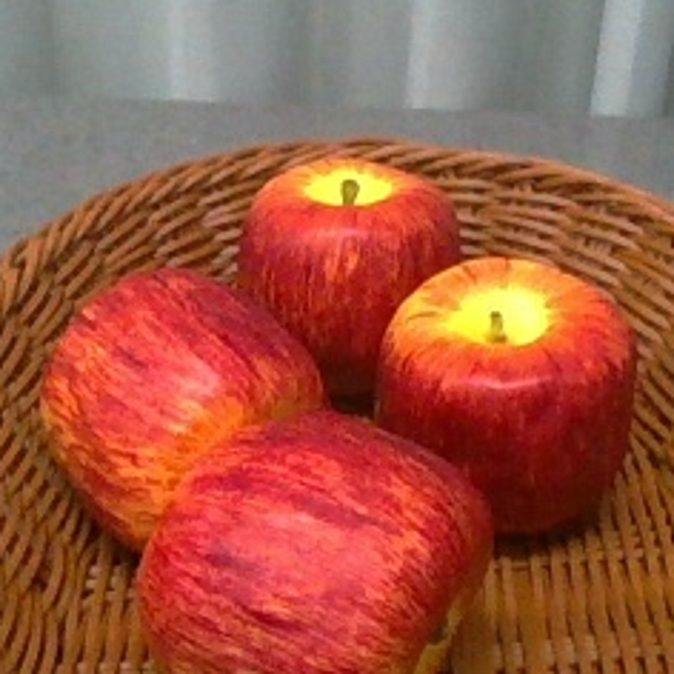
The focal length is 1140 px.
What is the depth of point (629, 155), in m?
0.583
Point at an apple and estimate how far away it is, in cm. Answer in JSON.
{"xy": [315, 564], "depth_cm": 21.7}
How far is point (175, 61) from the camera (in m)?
0.625
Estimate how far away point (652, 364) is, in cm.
34.9
